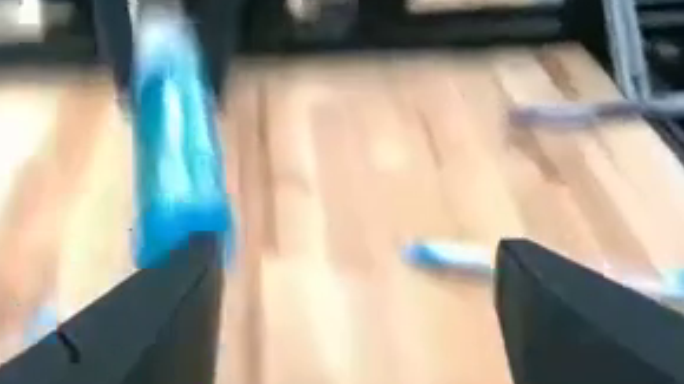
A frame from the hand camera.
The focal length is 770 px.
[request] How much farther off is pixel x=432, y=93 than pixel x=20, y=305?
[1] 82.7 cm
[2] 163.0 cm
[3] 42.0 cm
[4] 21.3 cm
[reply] 4
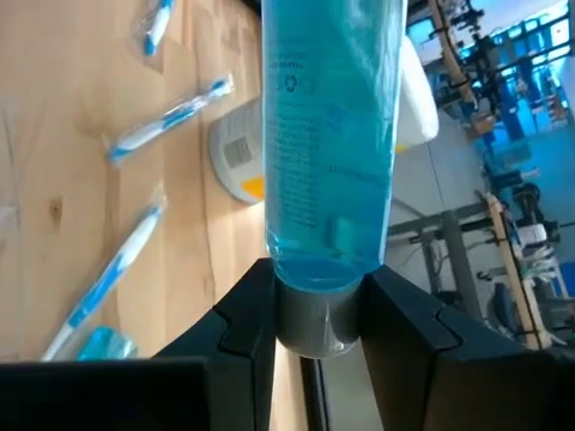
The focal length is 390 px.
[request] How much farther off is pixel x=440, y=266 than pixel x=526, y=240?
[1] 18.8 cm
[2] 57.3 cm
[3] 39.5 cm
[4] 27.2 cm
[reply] 3
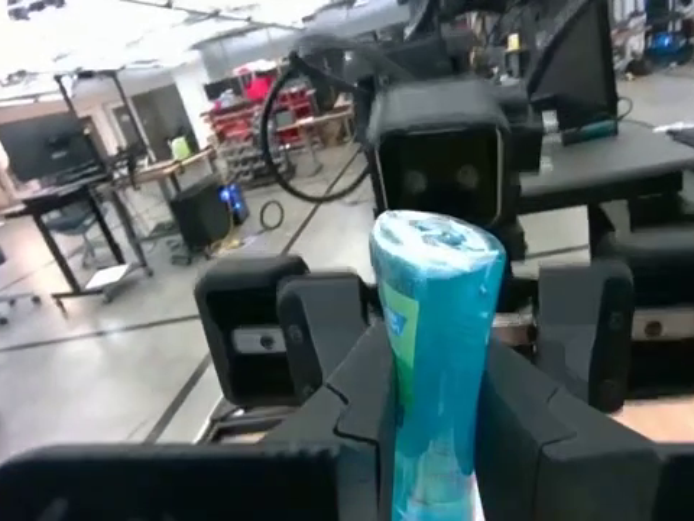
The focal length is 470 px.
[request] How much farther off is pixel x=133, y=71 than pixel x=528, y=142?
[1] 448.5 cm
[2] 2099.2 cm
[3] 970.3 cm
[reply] 1
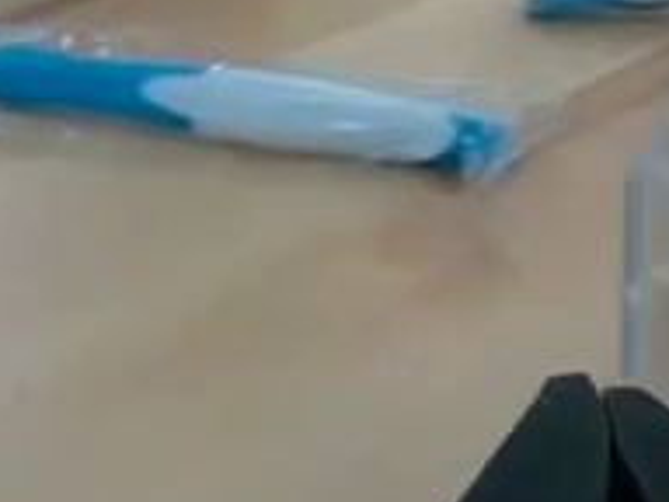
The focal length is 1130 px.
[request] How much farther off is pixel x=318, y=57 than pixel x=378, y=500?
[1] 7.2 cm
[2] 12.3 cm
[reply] 1
